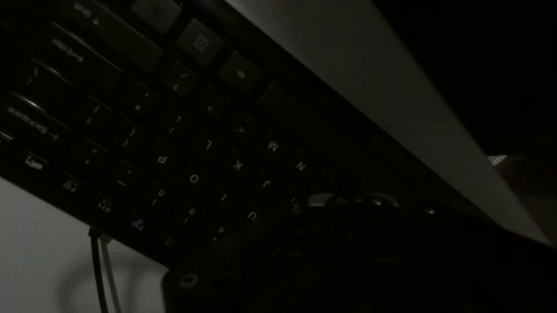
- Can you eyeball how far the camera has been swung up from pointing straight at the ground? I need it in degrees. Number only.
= 17
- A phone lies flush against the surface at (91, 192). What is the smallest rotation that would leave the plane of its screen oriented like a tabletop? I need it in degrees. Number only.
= 4
